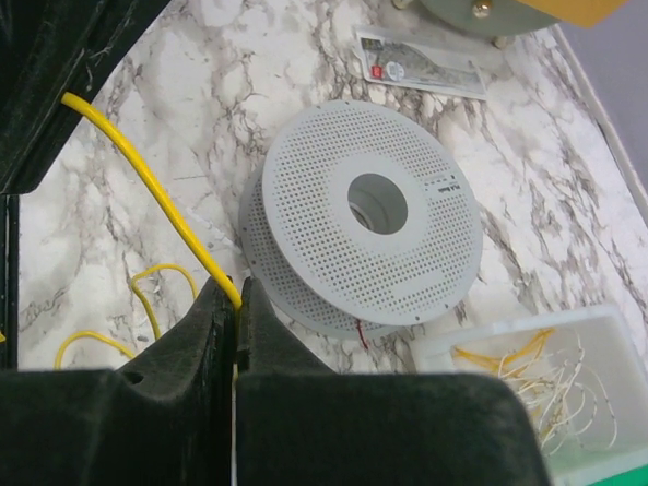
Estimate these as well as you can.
[request] Estimate the grey perforated spool at (370, 206)'s real width, not how big it looks in the image. Report lengths in inches.
[reply] 7.6in
